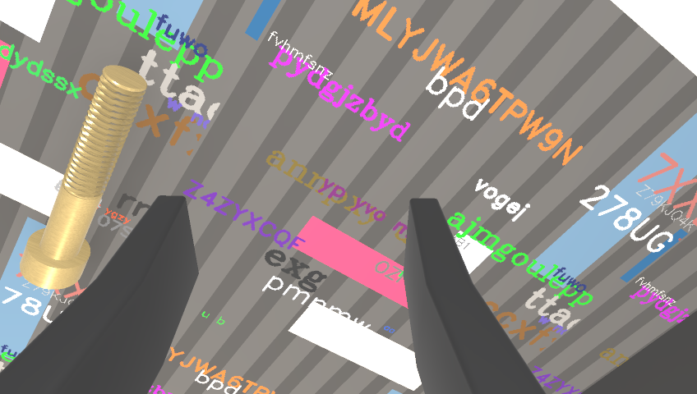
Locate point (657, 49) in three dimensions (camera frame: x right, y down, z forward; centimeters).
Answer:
(8.6, -4.1, 14.3)

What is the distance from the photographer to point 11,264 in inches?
7.21

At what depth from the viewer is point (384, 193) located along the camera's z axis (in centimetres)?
16.7

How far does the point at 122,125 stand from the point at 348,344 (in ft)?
0.384

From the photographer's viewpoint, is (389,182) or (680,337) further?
(680,337)

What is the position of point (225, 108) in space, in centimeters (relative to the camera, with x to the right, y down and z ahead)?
(-3.7, -2.6, 15.3)

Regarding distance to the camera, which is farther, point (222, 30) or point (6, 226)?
point (6, 226)

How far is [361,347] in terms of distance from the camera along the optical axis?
0.670 feet

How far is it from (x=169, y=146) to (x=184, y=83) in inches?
0.85

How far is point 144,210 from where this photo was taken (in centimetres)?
17.1

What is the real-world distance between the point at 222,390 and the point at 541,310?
0.134 metres

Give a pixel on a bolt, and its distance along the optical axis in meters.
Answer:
(84, 182), 0.149 meters

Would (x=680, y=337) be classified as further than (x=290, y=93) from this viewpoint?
Yes

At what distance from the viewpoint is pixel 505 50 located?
144mm

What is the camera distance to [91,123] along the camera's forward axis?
0.461 feet

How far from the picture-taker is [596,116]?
15.3 centimetres

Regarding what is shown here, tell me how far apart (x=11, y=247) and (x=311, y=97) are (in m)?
0.120

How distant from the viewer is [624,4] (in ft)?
0.450
